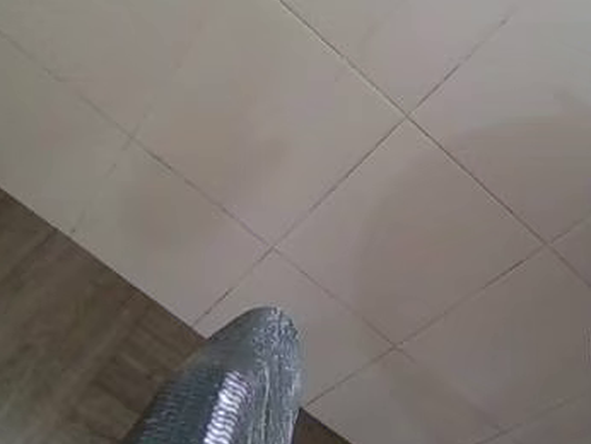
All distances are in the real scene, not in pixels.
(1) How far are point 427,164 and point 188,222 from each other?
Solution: about 30 cm
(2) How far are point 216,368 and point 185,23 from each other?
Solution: about 64 cm
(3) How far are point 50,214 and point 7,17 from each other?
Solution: about 25 cm
